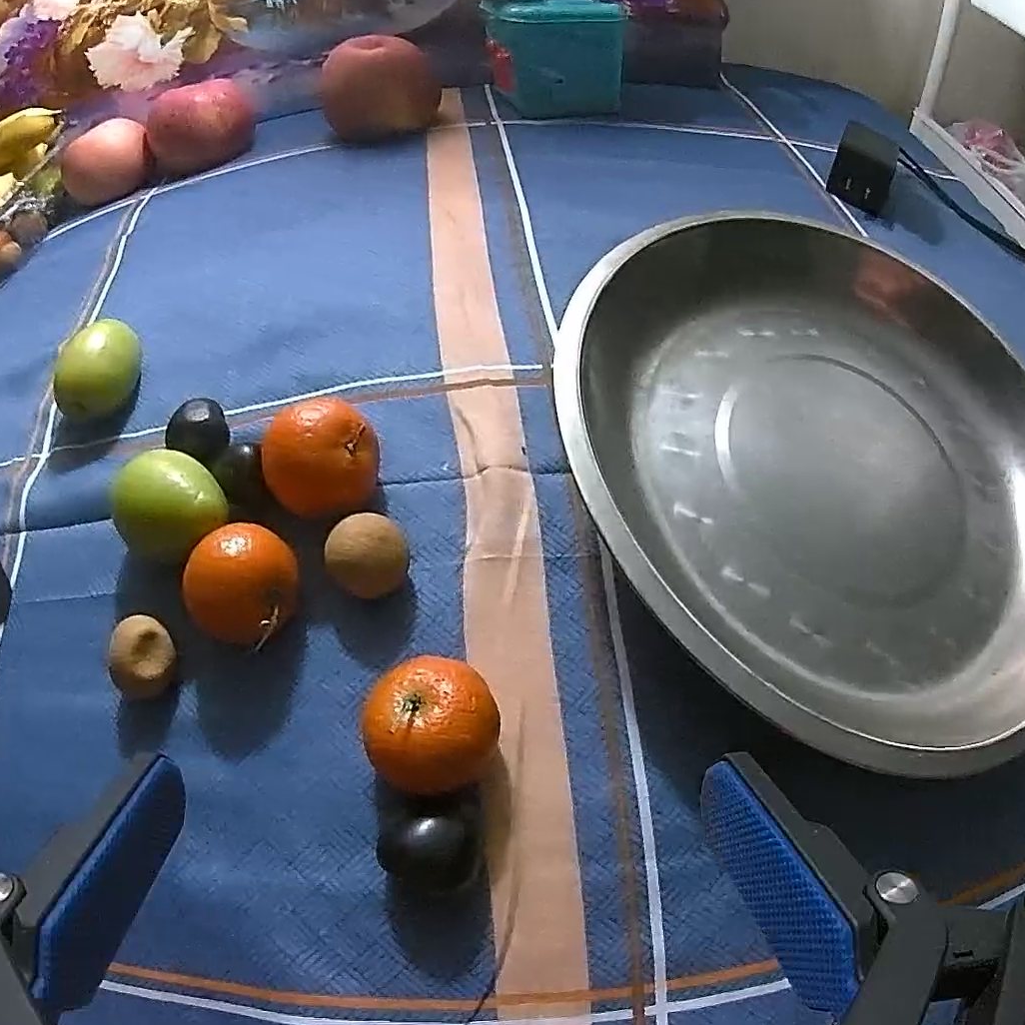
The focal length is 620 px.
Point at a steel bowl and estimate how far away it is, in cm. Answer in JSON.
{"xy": [816, 461], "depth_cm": 19.5}
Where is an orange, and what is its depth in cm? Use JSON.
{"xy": [428, 722], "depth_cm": 14.8}
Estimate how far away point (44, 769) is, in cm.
18.2
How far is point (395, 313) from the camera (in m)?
0.239
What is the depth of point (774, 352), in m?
0.215
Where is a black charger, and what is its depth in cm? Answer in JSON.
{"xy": [866, 159], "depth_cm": 22.4}
